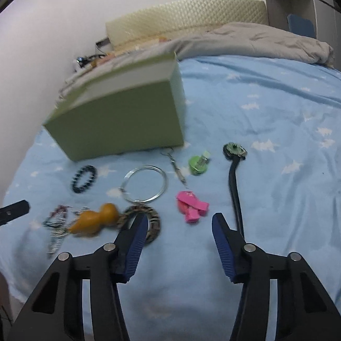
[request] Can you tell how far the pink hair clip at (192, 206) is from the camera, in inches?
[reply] 6.5
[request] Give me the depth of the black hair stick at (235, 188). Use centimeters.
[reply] 17.2
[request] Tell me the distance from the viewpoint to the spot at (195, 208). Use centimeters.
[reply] 16.3
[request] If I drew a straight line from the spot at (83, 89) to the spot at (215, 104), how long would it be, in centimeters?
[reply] 31.9
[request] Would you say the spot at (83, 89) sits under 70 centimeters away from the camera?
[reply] yes
